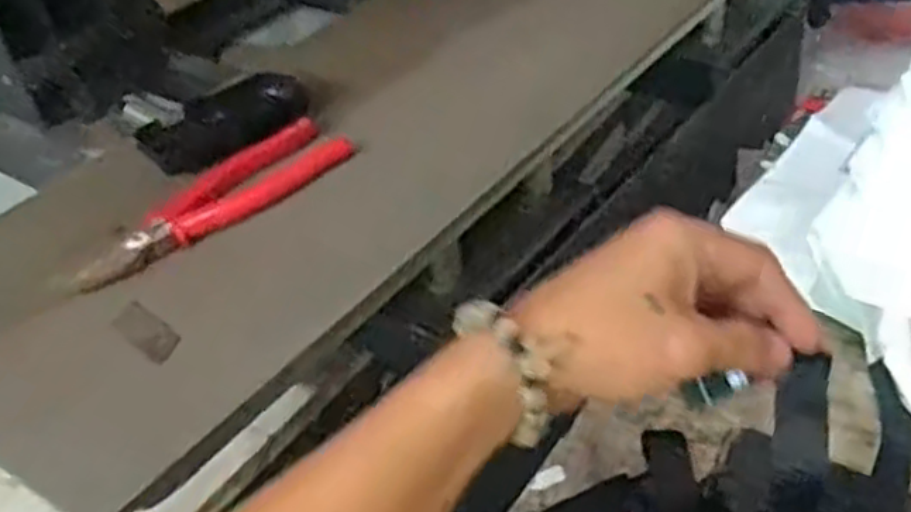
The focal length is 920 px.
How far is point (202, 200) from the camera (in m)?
0.57
